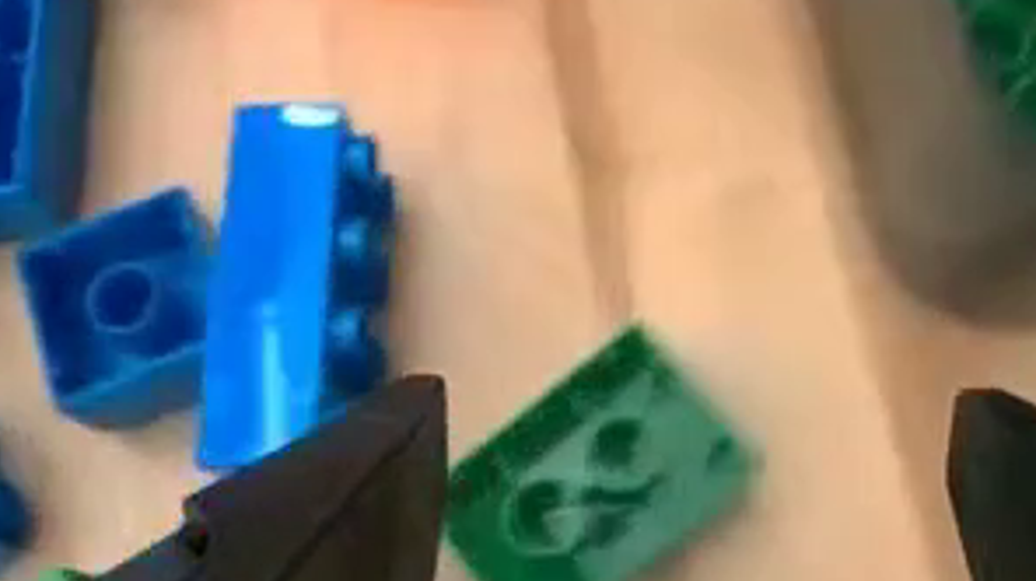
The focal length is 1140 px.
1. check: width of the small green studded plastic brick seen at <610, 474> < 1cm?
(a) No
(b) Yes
a
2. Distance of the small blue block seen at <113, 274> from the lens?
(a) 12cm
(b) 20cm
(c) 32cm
b
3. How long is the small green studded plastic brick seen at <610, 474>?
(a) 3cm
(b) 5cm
b
